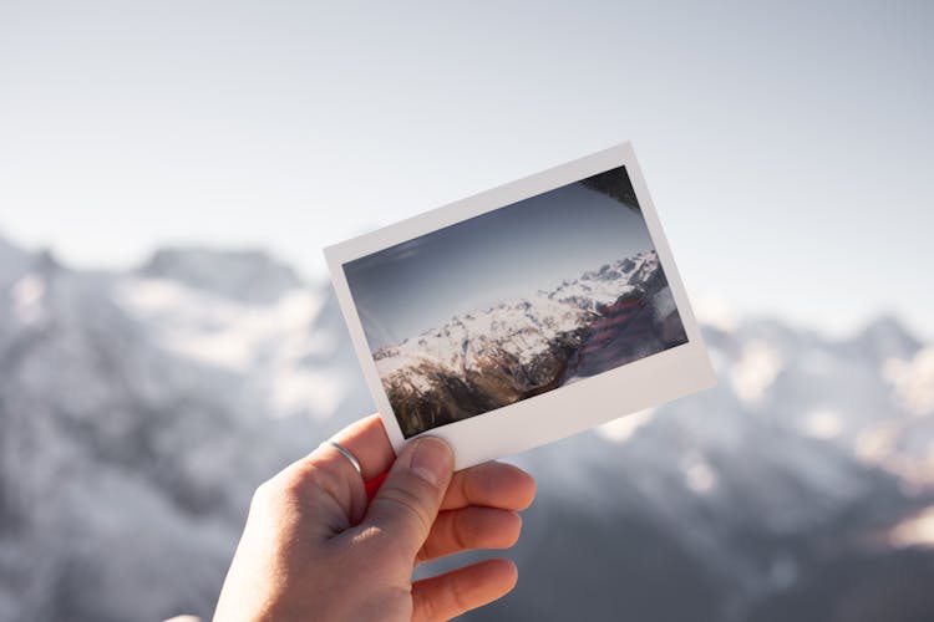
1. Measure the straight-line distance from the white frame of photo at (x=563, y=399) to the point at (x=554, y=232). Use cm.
5.7 cm
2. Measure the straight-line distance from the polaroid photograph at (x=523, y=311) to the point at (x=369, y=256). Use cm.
5.6 cm
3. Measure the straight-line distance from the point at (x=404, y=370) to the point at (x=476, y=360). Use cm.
2.4 cm
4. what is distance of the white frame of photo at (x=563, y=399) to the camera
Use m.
0.251 m
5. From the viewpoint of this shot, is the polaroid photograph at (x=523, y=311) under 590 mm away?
yes
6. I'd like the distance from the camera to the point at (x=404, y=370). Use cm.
25.4 cm
